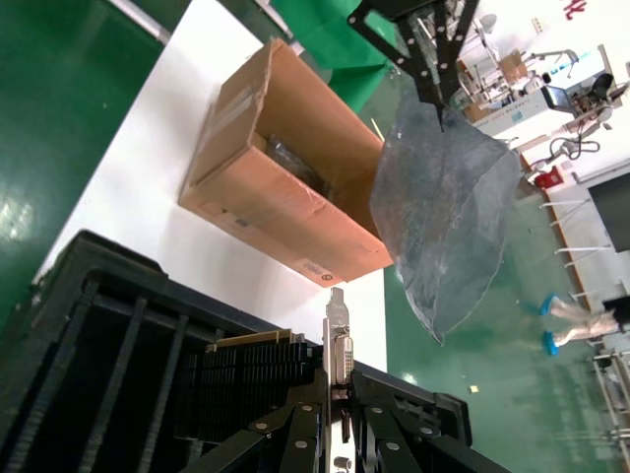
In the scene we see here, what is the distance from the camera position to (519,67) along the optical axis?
4903mm

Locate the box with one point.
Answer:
(286, 168)

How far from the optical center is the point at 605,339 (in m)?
5.580

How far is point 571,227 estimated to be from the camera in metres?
6.597

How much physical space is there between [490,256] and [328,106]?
47.8 centimetres

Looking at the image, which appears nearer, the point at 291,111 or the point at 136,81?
the point at 291,111

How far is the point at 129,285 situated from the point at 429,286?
0.231m

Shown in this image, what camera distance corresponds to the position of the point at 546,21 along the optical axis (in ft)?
17.035

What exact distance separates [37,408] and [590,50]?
7.167m

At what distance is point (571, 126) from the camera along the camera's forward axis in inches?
114.25

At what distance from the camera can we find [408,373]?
2105mm

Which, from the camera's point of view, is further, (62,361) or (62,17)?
(62,17)

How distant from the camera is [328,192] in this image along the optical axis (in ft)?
2.647

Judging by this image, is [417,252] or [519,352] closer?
[417,252]

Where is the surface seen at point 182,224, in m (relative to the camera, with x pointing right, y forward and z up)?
(-0.187, 0.536, 0.020)

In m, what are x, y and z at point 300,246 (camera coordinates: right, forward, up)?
(-0.025, 0.603, -0.012)

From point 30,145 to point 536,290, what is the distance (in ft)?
17.039

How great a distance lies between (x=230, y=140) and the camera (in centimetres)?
49.3

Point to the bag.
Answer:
(443,227)
